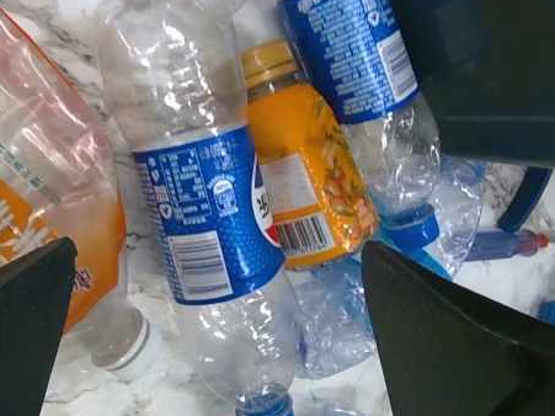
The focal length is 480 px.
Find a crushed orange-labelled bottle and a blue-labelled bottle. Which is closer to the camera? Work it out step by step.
Crushed orange-labelled bottle: at (321, 203), depth ≈ 23.5 cm
Blue-labelled bottle: at (167, 52), depth ≈ 20.1 cm
Comparison: 20.1 < 23.5
Closer to the camera: blue-labelled bottle
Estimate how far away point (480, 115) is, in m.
0.262
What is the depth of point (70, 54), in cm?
23.1
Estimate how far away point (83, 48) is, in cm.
23.3
